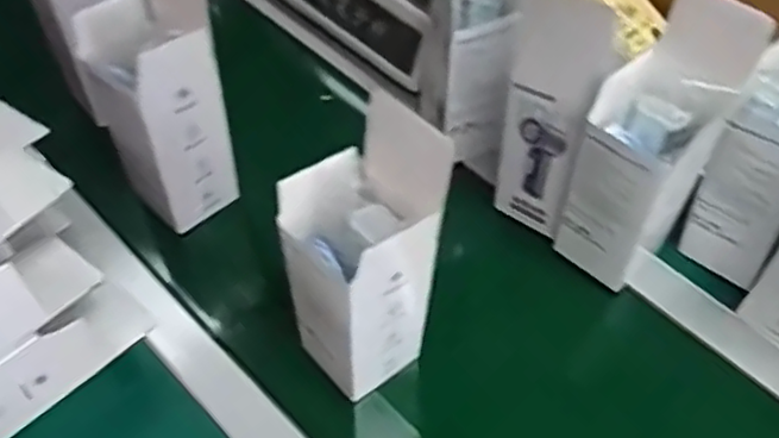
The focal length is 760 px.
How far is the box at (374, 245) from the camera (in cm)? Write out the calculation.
Edge pixels: (386, 92), (336, 386)
Actual size ≈ 21.3 cm
Size in the image = sqrt((386 - 336)^2 + (386 - 92)^2) = 298 px
Depth = focal length * actual size / size in the image = 760 * 21.3 / 298 = 54.3 cm
